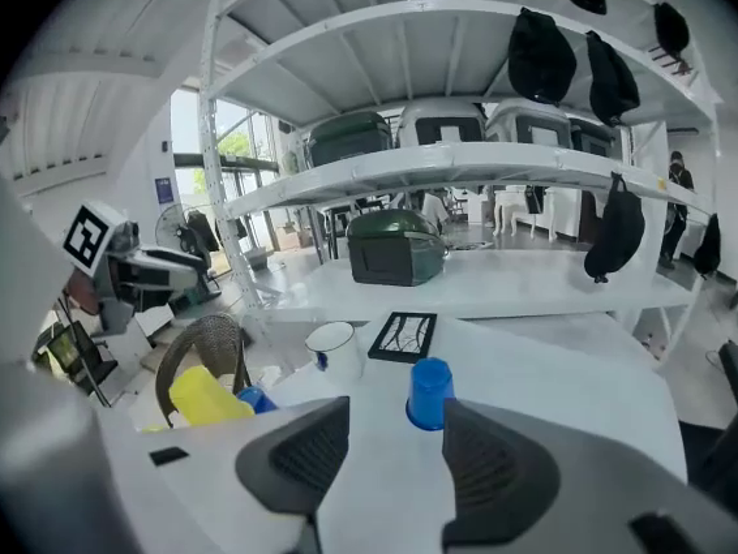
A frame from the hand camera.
> Can I get the width of the upturned blue cup?
5.1cm
> What depth does the camera see the upturned blue cup at?
21.0cm
> Checking: how far is the green case from my camera right now?
59.0cm
